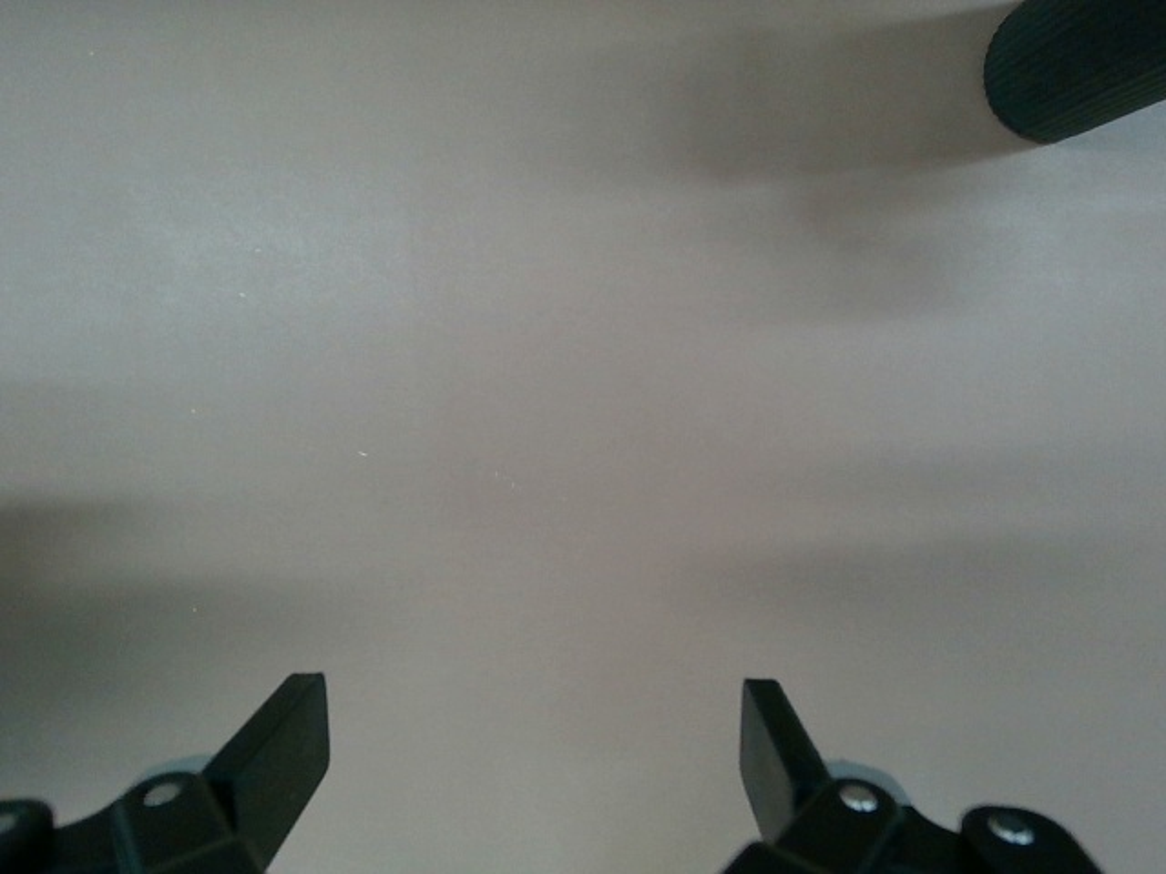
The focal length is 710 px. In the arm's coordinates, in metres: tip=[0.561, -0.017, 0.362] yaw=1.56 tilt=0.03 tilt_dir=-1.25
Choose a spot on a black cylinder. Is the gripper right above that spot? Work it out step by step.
Black cylinder: at (1075, 64)
Going straight down, the gripper lands at: (584, 458)
Gap right in the picture ~ 0.276 m
Gap up in the picture ~ 0.235 m
Picture right, in the arm's axes = (cos(yaw), sin(yaw)) = (cos(1.56), sin(1.56)) = (0.011, 1.000)
Picture up, in the arm's axes = (-sin(yaw), cos(yaw)) = (-1.000, 0.011)
Move = gap right * picture right + gap up * picture up = 0.276 * (0.011, 1.000) + 0.235 * (-1.000, 0.011) = (-0.232, 0.279) m
Goal = tip + move = (0.561, -0.017) + (-0.232, 0.279) = (0.329, 0.262) m
Length of the move = sqrt((-0.232)**2 + 0.279**2) = 0.363 m
Lined up (within 0.02 m)? 0.363 >= 0.02, so no
